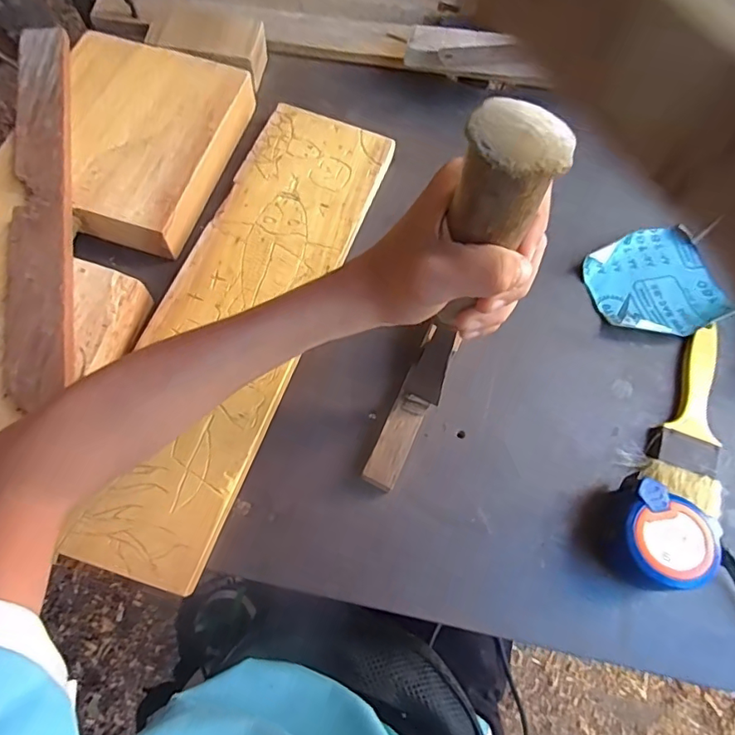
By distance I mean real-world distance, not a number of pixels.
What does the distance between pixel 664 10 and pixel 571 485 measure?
31.3 centimetres

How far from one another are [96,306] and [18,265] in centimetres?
5.9

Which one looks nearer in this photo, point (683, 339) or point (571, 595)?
point (571, 595)

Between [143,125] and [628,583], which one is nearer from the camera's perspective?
[628,583]

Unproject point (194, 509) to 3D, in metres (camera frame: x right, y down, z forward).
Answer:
(-0.117, 0.096, 0.335)

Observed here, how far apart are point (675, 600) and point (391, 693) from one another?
217 mm

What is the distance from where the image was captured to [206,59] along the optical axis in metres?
0.467

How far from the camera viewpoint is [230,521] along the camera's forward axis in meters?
0.352

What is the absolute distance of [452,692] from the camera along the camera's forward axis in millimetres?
383

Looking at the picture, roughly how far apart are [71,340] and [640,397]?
42.4 cm

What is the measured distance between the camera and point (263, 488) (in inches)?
14.38

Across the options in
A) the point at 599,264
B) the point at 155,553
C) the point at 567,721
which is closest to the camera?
the point at 155,553

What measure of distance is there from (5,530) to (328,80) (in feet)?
1.546

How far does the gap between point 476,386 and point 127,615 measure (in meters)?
0.916

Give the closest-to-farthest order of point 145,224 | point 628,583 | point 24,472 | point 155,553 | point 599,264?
point 24,472 < point 155,553 < point 628,583 < point 145,224 < point 599,264

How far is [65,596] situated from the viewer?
959 millimetres

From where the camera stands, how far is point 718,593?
1.171ft

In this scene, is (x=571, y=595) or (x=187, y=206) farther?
(x=187, y=206)

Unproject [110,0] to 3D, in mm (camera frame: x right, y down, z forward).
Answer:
(-260, -367, 522)

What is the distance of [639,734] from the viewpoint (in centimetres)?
93.1

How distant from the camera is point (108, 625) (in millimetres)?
955

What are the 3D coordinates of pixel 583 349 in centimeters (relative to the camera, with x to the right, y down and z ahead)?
(17.4, -1.3, 42.7)

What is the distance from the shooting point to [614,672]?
96.5 cm
